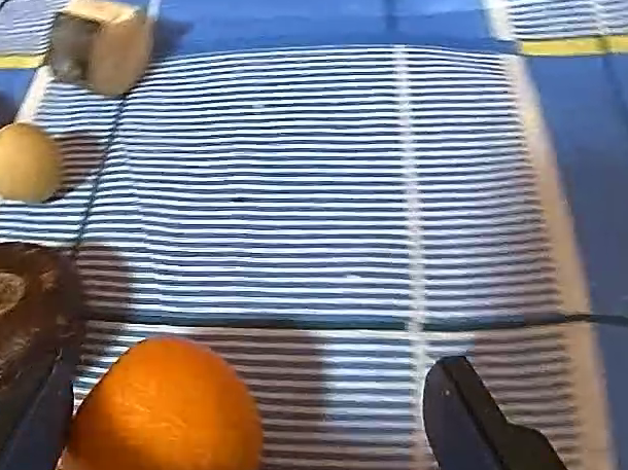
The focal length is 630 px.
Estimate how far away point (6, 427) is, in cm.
8.7
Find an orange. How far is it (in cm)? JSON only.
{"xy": [166, 434], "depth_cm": 10.5}
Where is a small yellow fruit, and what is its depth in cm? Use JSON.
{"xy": [16, 159], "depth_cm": 17.8}
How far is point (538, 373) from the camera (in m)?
0.133
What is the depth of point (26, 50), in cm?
24.2
